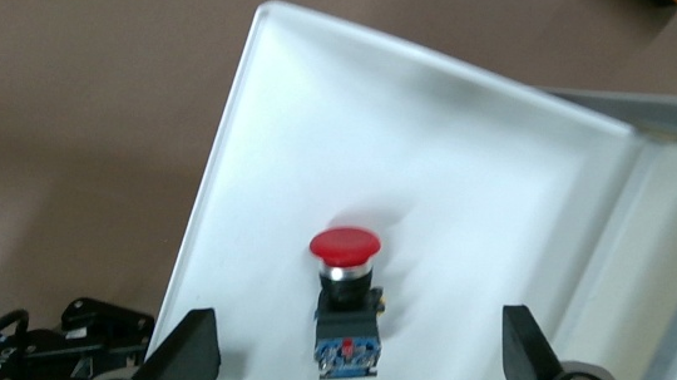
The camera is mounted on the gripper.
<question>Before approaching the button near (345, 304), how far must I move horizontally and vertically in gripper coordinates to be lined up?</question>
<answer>The gripper should go 0.013m to the left and 0.041m down.</answer>
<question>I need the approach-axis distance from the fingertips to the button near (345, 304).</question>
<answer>Around 0.095m forward.</answer>
